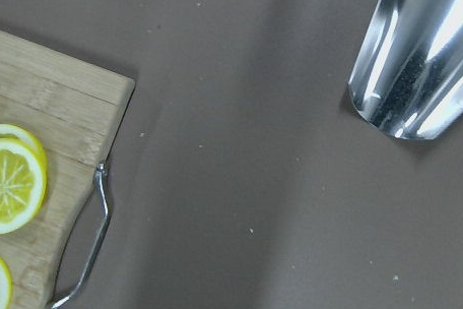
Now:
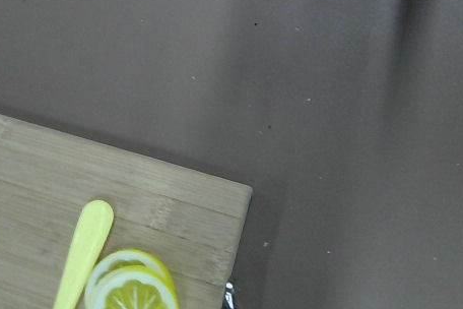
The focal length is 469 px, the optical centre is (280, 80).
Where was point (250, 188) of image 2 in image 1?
[131, 80]
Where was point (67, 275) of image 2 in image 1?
out of view
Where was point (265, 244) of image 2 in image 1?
[141, 134]
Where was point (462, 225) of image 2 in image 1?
[325, 131]
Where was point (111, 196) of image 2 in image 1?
out of view
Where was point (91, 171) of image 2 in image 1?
out of view
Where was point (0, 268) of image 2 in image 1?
out of view
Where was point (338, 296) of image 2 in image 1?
[204, 187]
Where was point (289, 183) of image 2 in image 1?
[171, 81]
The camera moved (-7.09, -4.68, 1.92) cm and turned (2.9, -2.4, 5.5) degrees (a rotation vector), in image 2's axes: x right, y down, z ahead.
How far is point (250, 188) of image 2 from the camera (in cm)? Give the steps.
Same point in image 1: (131, 80)
Lens distortion: small
With the camera's turn undone = (131, 80) rotated by (-2.9, 2.4, -5.5) degrees = (154, 117)
Shift in x = 154 − 250 = -96 px
Pixels from centre = 154 − 280 = -126 px
Depth = (focal length × move right − pixels from centre × move ahead) / shift = (469 × (-7.09) − (-126) × 1.92) / (-96) = (-3325.21 − (-241.92)) / (-96) = -3083.29 / (-96) = 32.1 cm
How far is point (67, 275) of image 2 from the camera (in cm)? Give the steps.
Same point in image 1: out of view, so can't triangulate
Estimated depth ≈ 30.8 cm
